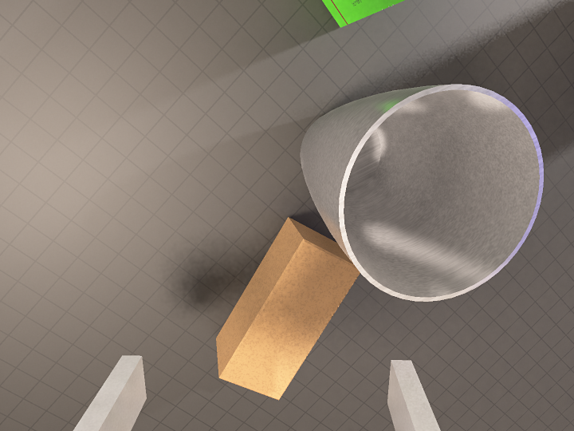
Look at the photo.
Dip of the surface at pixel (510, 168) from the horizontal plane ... 88 deg
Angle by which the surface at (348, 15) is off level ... 90 deg
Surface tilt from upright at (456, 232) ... 4 deg
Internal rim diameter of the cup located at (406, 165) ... 5.8cm
